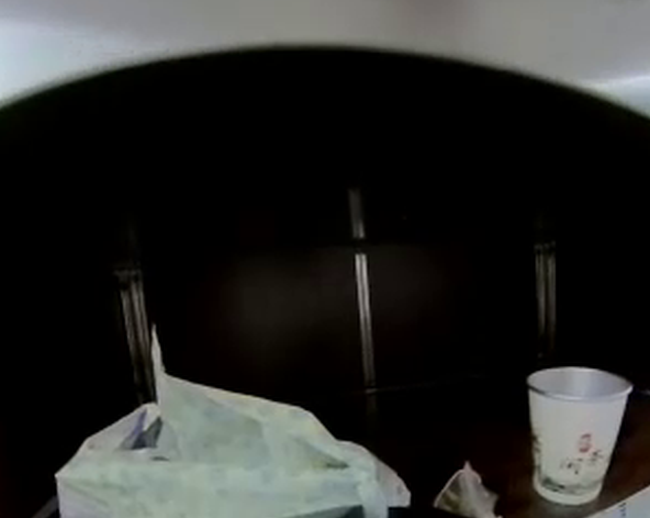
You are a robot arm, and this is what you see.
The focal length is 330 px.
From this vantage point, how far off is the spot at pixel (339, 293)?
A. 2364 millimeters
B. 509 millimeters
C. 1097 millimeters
B. 509 millimeters
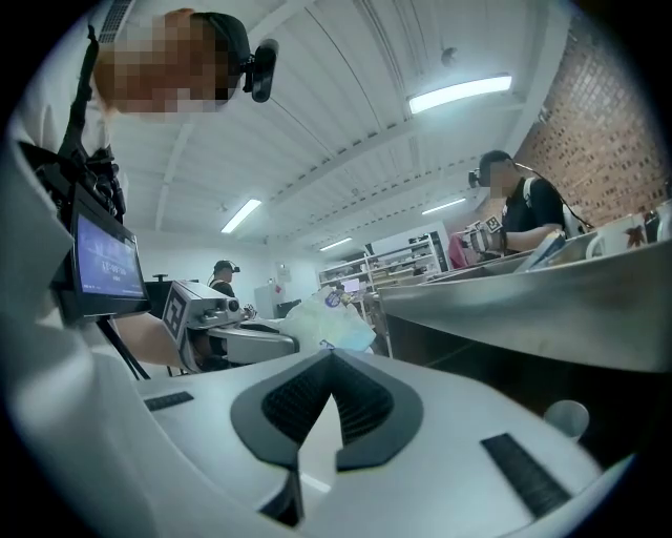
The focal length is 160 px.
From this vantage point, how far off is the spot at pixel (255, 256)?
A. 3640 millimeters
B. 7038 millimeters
A. 3640 millimeters
